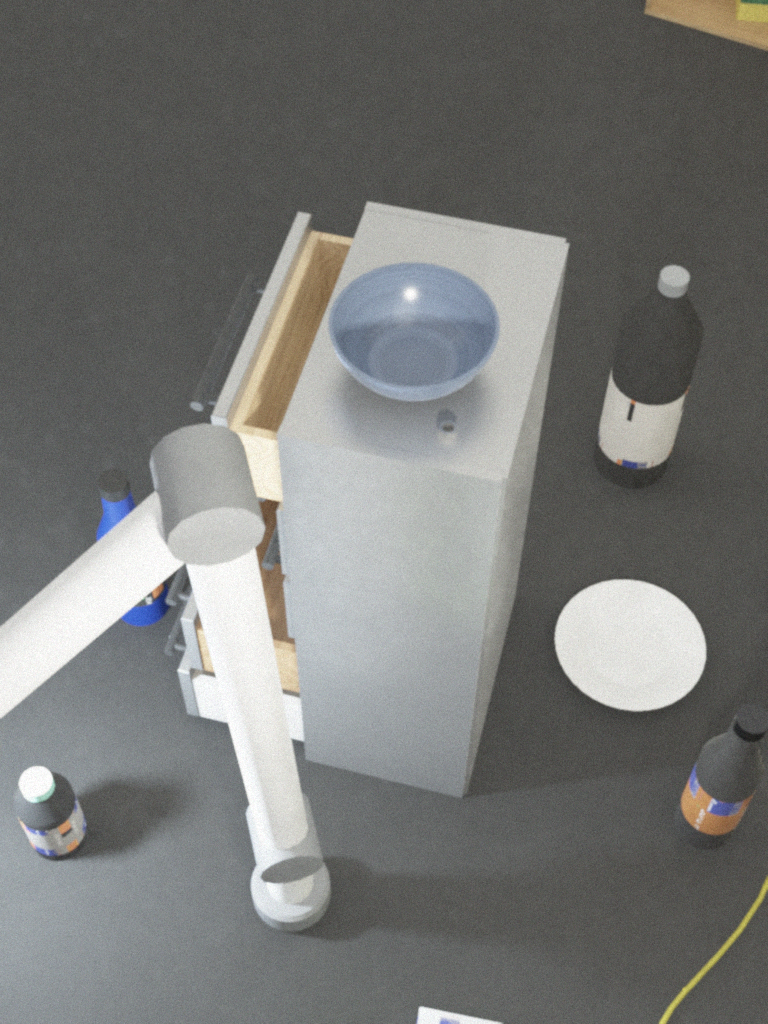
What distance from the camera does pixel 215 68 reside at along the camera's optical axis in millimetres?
2143

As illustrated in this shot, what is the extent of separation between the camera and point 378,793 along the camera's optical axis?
1.47 metres

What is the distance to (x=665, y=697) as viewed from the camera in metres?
1.52

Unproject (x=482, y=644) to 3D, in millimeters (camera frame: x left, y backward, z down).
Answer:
(-84, -1222, 113)

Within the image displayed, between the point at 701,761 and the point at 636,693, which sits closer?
the point at 701,761

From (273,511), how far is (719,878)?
0.59 meters

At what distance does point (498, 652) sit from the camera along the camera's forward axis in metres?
1.50

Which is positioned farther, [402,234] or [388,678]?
[388,678]

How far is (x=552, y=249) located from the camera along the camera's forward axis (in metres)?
1.16

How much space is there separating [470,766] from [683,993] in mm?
292

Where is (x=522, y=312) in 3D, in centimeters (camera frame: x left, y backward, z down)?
(-10.8, -111.8, -15.6)

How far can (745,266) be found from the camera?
1912 mm

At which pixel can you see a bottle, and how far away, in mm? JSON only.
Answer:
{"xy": [649, 383], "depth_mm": 1544}

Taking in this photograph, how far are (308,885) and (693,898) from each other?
38.2 centimetres

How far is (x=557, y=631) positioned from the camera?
1.57m

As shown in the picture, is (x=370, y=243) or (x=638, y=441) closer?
(x=370, y=243)

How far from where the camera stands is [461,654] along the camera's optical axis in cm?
123.5

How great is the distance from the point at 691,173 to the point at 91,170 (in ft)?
2.77
